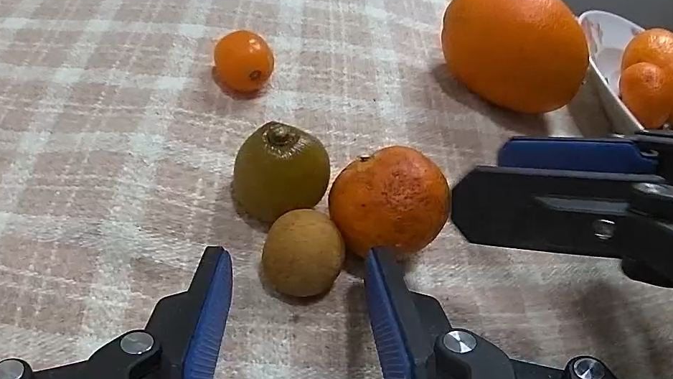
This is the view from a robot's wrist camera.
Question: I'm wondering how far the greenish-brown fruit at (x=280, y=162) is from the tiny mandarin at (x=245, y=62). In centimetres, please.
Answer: Just about 5.9 centimetres.

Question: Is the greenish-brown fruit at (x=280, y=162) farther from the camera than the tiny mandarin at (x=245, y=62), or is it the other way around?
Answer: It would be the tiny mandarin.

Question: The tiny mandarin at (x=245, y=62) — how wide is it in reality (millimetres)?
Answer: 25 millimetres wide.

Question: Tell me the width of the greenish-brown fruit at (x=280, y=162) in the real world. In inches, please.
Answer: That'd be about 1.2 inches.

